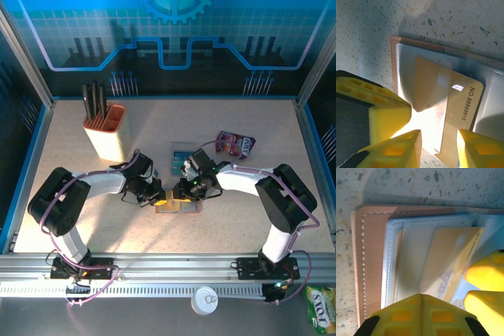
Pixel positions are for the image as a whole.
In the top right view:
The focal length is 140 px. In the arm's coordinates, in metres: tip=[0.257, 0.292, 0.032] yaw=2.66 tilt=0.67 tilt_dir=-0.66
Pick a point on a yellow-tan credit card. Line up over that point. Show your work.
Yellow-tan credit card: pixel (465, 101)
Where the gripper would land: (453, 123)
Gap right in the image ≈ 0.009 m
Gap up in the image ≈ 0.022 m
Image right, in the arm's axes = (cos(yaw), sin(yaw)) = (cos(2.66), sin(2.66)) = (-0.886, 0.463)
Image up, in the arm's axes = (-sin(yaw), cos(yaw)) = (-0.463, -0.886)
Move = gap right × image right + gap up × image up = 0.009 × (-0.886, 0.463) + 0.022 × (-0.463, -0.886) = (-0.018, -0.015) m
Target = tip + move = (0.257, 0.292) + (-0.018, -0.015) = (0.239, 0.277) m
Distance to move = √((-0.018)² + (-0.015)²) = 0.023 m
Already lined up (within 0.02 m)? 0.023 ≥ 0.02, so no
